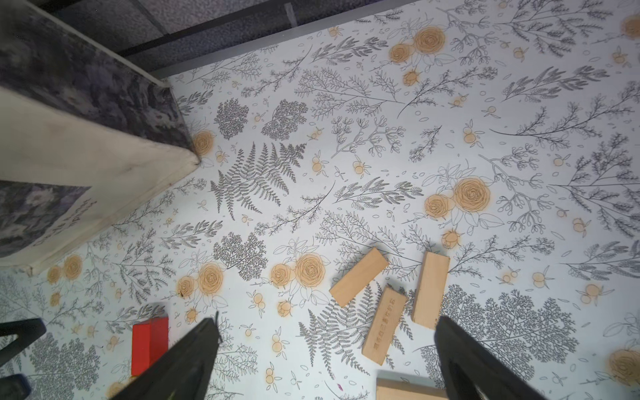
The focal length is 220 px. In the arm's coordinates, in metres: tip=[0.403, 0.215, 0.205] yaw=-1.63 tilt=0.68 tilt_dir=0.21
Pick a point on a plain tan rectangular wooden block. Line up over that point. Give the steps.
Plain tan rectangular wooden block: at (372, 264)
Spot straight below the gripper: (355, 276)
Offset right in the image ≈ 0.020 m
Offset up in the image ≈ 0.013 m
Image right, in the arm's axes = (cos(yaw), sin(yaw)) = (cos(-1.63), sin(-1.63)) = (-0.059, -0.998)
Image up, in the arm's axes = (-sin(yaw), cos(yaw)) = (0.998, -0.059)
Move = offset right × image right + offset up × image up = 0.020 × (-0.059, -0.998) + 0.013 × (0.998, -0.059) = (0.012, -0.021) m
Goal = tip + move = (0.403, 0.215) + (0.012, -0.021) = (0.415, 0.194) m
Distance to move = √(0.012² + (-0.021)²) = 0.024 m
Lined up to begin with (within 0.02 m)? 0.024 ≥ 0.02, so no
